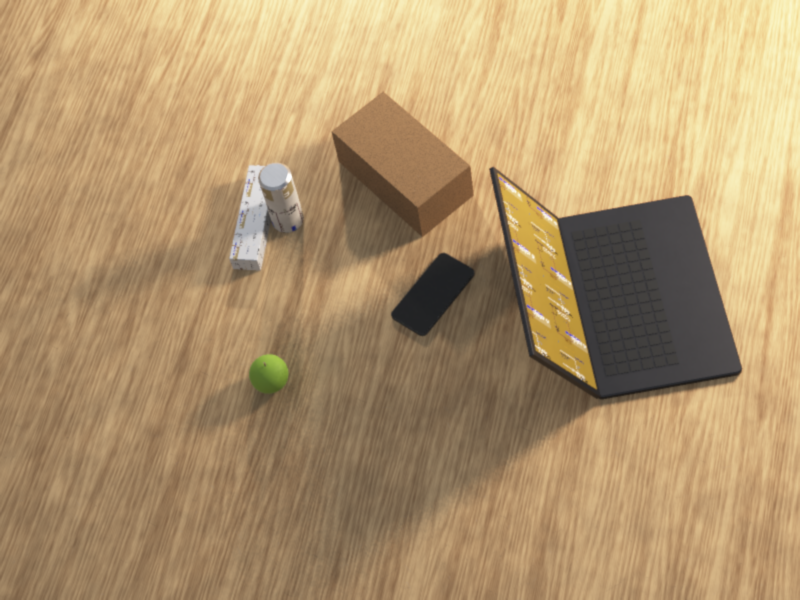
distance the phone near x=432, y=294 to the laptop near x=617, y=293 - 1.0ft
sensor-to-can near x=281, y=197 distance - 7.9ft
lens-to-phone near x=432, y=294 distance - 7.9ft
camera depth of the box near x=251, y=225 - 8.1ft
